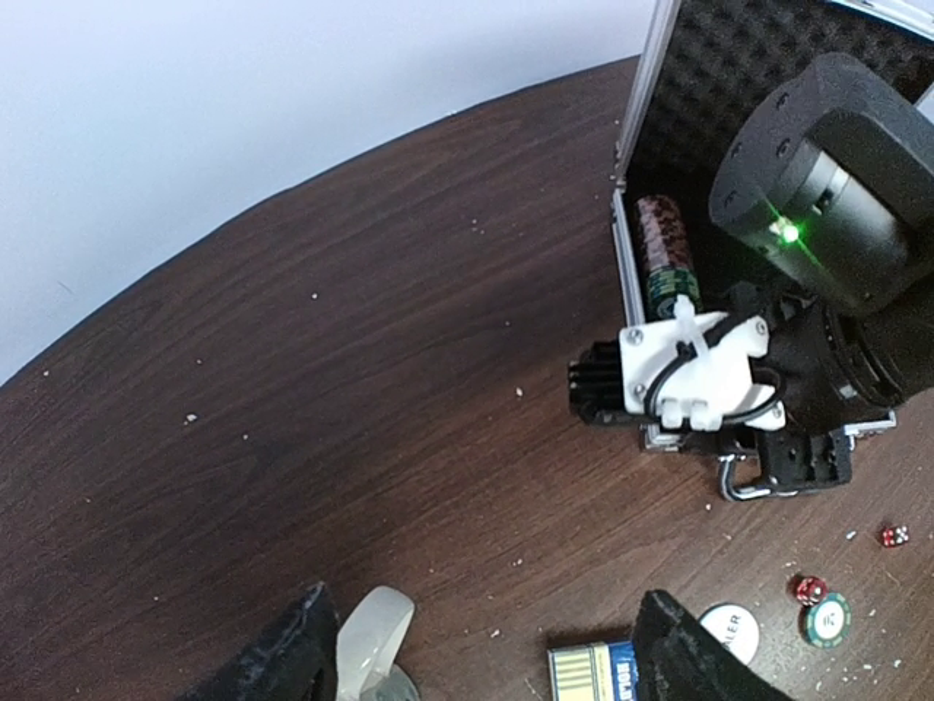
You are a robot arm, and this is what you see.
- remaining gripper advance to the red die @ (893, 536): 5.0in
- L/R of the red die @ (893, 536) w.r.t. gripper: right
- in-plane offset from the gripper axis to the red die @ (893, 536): 12.2in to the right, 5.5in down
